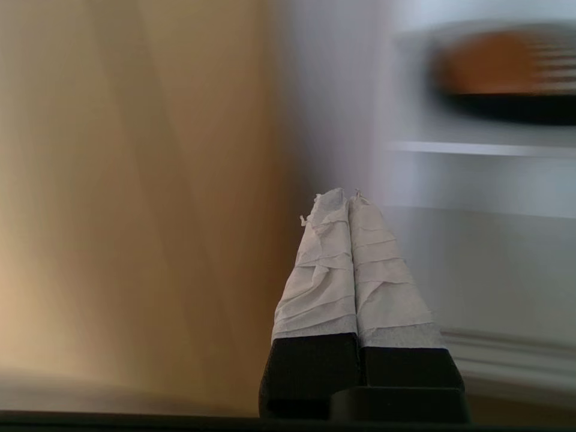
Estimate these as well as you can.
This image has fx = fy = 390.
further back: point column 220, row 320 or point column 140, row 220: Point column 220, row 320.
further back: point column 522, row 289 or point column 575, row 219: Point column 575, row 219.
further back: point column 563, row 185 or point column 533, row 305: Point column 563, row 185.
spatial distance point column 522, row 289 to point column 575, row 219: 36.7 centimetres.
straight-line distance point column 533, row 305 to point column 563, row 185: 39.8 centimetres.
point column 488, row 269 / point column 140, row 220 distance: 82.7 centimetres.
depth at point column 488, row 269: 94.3 centimetres.
